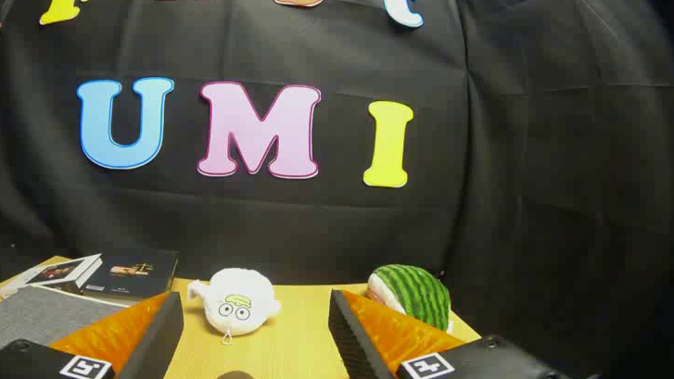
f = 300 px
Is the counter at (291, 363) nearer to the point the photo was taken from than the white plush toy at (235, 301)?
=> yes
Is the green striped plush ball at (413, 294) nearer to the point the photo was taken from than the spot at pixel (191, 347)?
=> no
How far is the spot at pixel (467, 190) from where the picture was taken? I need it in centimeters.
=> 115.3 centimeters
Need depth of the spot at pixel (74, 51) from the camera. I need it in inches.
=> 24.5 inches
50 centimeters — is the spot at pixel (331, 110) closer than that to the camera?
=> no
